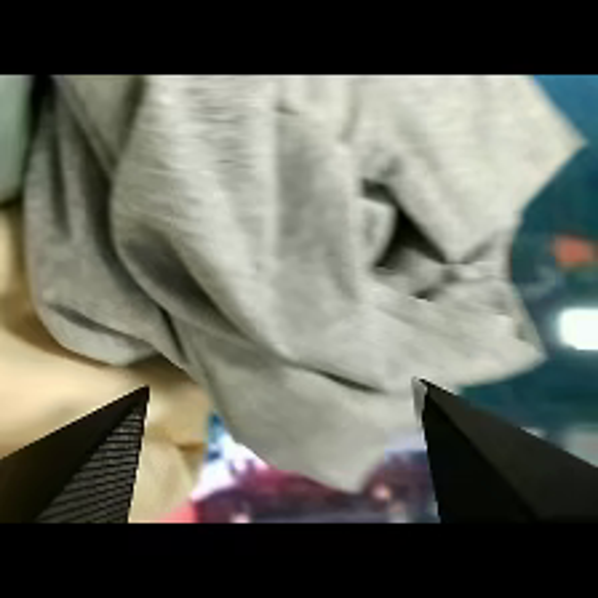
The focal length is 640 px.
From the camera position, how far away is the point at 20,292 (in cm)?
21.8

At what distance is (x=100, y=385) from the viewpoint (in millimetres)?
225
